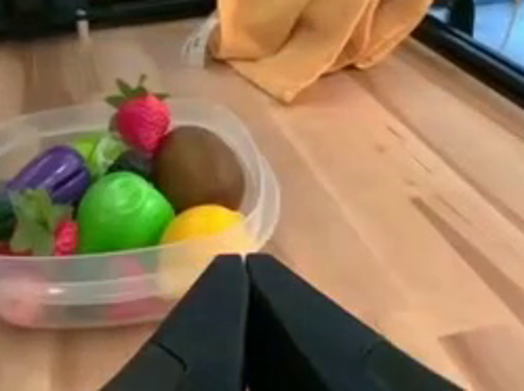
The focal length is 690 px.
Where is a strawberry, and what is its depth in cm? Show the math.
Location: (142, 118)
Edge pixels: (123, 139), (151, 92)
Size in the image = sqrt((151 - 123)^2 + (139 - 92)^2) = 55 px
Real size ≈ 3.2 cm
Depth = focal length * real size / size in the image = 690 * 3.2 / 55 = 40.1 cm
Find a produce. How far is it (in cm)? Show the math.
Location: (198, 167)
Edge pixels: (154, 169), (243, 169)
Size in the image = 243 - 154 = 89 px
Real size ≈ 4.9 cm
Depth = focal length * real size / size in the image = 690 * 4.9 / 89 = 38.0 cm
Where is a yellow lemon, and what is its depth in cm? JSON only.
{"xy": [207, 228], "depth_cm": 33.0}
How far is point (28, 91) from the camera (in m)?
0.596
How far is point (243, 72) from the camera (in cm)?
60.0
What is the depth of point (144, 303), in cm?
32.0
